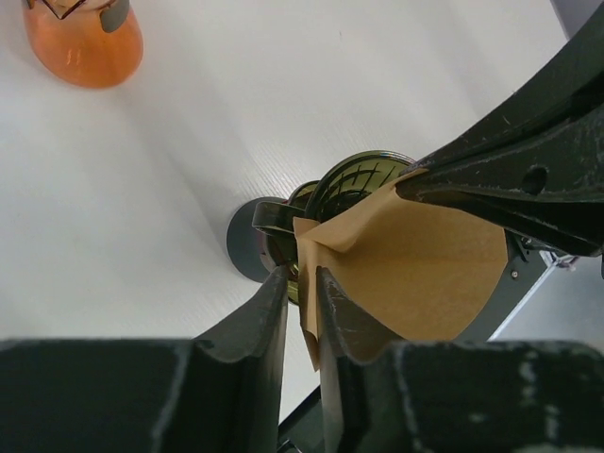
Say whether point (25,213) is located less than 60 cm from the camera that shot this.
Yes.
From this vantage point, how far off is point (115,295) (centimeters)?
About 33.3 cm.
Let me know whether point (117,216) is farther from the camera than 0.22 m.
Yes.
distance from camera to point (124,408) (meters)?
About 0.031 m.
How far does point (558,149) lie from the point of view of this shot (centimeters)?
About 9.5 cm.
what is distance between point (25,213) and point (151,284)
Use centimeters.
About 11.9 cm.
